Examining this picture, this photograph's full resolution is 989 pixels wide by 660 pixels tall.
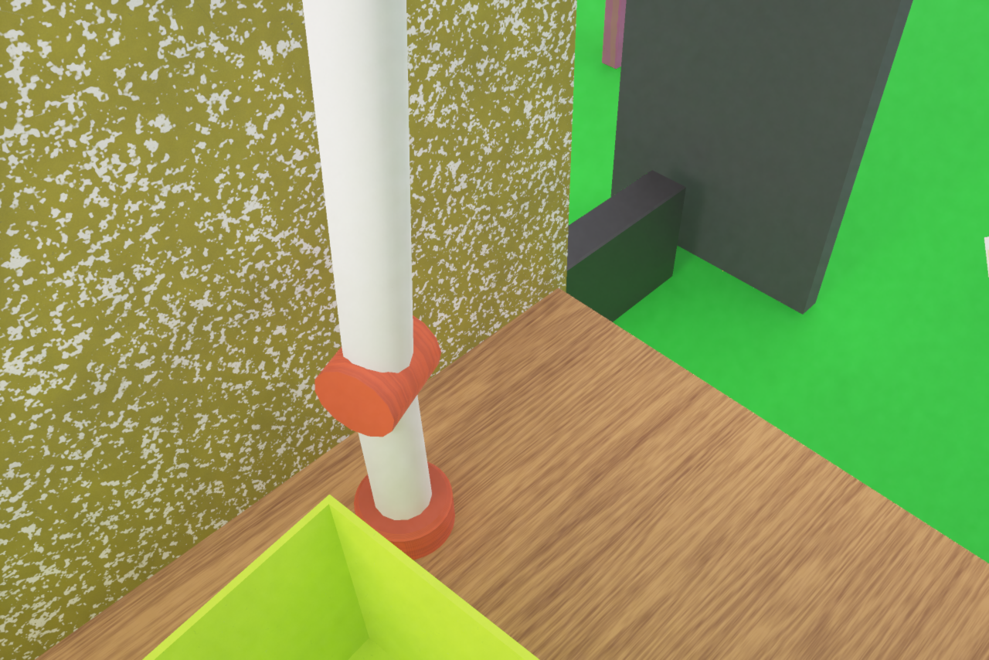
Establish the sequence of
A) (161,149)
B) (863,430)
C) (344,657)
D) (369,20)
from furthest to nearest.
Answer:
1. (863,430)
2. (344,657)
3. (161,149)
4. (369,20)

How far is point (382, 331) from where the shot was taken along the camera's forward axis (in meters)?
0.486

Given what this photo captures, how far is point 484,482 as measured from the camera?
690mm

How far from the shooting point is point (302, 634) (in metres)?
0.523

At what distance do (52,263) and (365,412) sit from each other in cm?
19.1

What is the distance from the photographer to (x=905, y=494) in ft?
5.093

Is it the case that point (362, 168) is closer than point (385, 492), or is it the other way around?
point (362, 168)

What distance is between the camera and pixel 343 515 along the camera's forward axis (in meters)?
0.474

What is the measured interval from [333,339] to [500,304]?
19.2cm

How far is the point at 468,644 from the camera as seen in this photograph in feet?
1.505

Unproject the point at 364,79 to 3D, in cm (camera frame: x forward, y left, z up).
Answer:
(36.6, 5.6, 10.7)

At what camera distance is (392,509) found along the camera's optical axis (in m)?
0.618

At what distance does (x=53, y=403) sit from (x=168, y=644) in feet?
0.551

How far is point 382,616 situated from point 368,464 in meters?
0.102

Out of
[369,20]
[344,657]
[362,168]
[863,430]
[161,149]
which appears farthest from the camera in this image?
[863,430]

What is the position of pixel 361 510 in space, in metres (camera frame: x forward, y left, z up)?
(0.634, 0.099, -0.134)

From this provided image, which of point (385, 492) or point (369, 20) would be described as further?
point (385, 492)

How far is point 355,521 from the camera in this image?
1.546 feet

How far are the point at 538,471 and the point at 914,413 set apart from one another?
126.3 centimetres

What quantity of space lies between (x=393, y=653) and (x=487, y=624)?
179 millimetres

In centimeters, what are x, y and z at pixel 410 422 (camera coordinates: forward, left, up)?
(56.0, 5.5, -6.0)

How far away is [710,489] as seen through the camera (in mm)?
679
